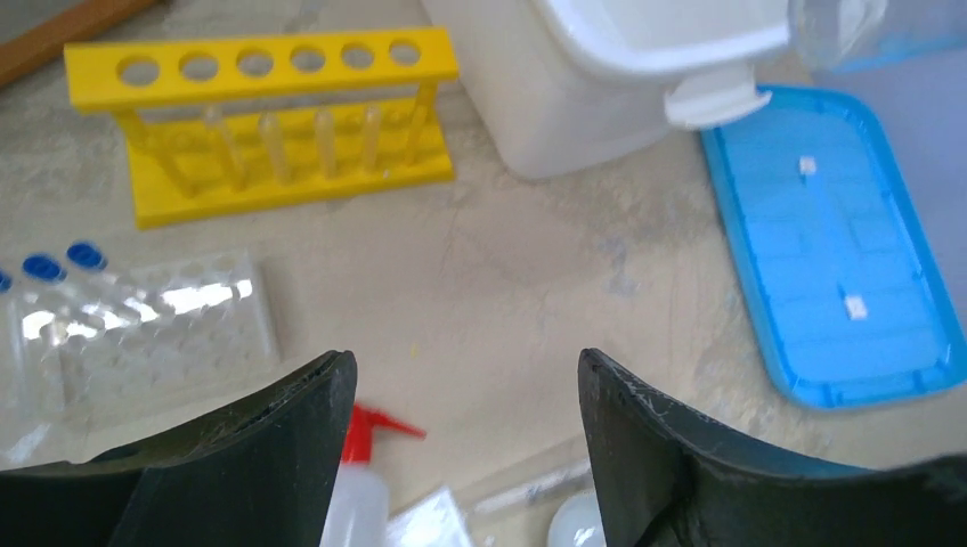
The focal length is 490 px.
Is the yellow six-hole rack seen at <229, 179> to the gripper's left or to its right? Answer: left
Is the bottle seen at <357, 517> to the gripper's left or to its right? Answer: left
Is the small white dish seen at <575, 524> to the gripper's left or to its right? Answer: right
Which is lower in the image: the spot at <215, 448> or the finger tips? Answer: the spot at <215, 448>
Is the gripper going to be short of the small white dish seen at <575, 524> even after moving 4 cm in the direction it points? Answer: no
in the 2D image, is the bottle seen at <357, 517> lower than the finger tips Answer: yes
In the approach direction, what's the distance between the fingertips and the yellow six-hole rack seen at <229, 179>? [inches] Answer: 7.8 in
